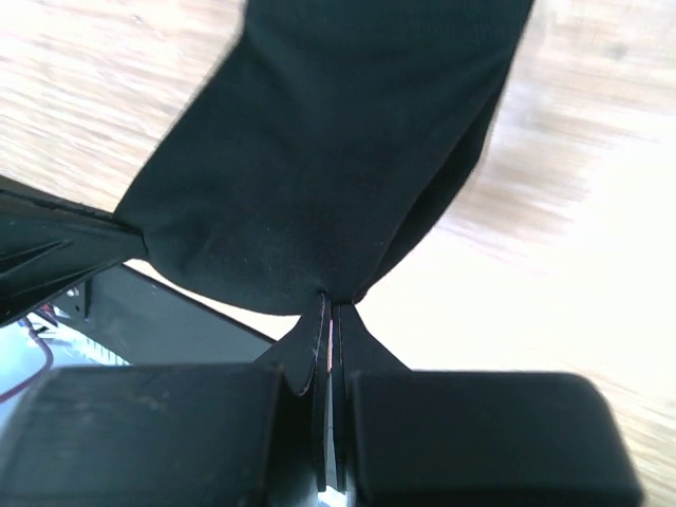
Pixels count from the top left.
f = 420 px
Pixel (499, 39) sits 219 millimeters from the camera.
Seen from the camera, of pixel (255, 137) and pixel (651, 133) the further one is pixel (255, 137).
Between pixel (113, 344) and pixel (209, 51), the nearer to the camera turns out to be pixel (209, 51).
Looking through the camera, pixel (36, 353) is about 467 millimeters away.
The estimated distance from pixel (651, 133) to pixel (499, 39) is 90 millimeters.
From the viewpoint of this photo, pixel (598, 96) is 207 millimeters away.
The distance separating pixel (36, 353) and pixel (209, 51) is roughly 401 millimeters.
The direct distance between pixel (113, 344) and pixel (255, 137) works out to 281 millimeters.
